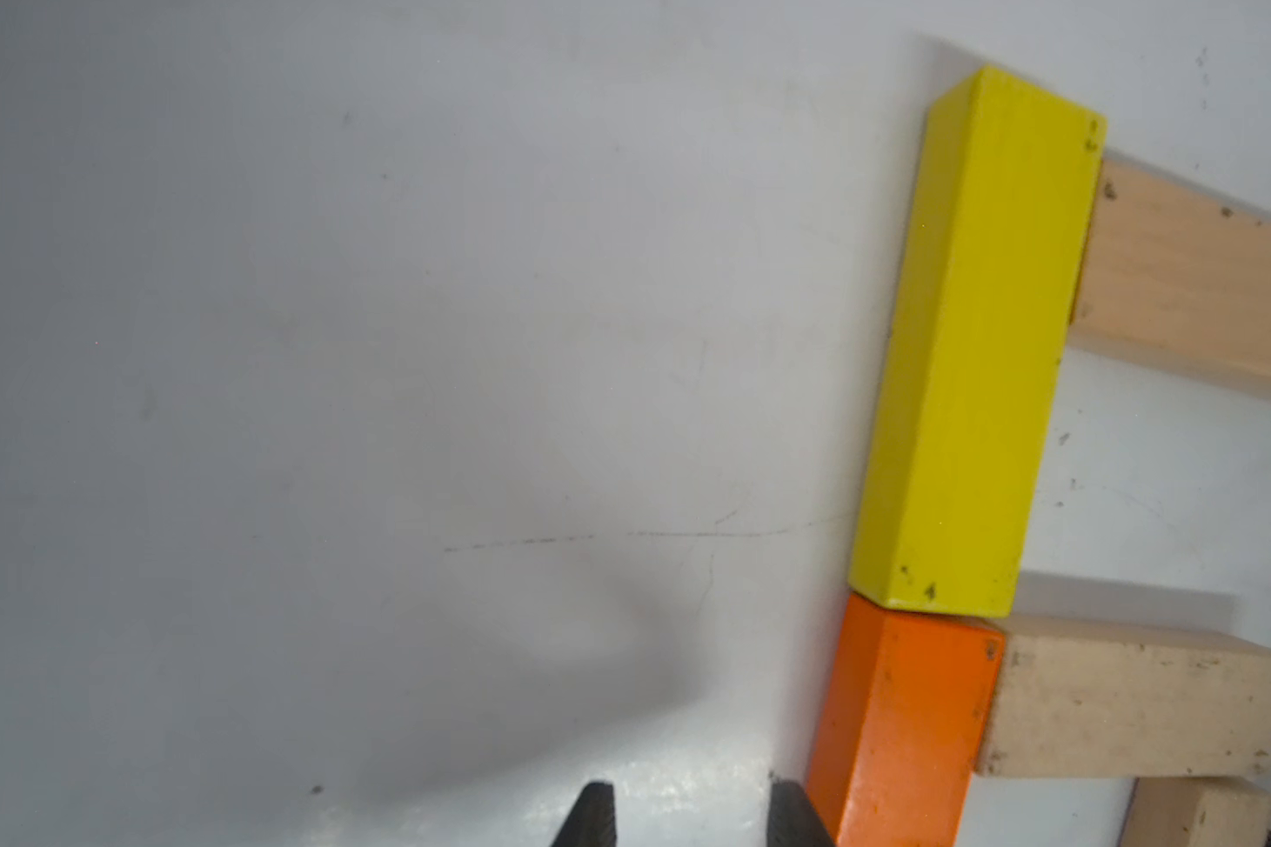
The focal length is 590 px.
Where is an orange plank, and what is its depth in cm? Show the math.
Location: (895, 747)
Opposite edges: (810, 766), (964, 804)
Span in the image = √((964 − 810)² + (804 − 766)²) = 159 px
True span ≈ 3.1 cm
Depth = focal length × true span ÷ span in the image = 590 × 3.1 ÷ 159 = 11.5 cm
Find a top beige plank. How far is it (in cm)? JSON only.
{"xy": [1221, 286], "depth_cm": 11.8}
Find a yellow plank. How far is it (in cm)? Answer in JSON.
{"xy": [978, 341], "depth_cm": 10.3}
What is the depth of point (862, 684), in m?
0.110
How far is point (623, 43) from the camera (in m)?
0.094
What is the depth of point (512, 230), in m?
0.093
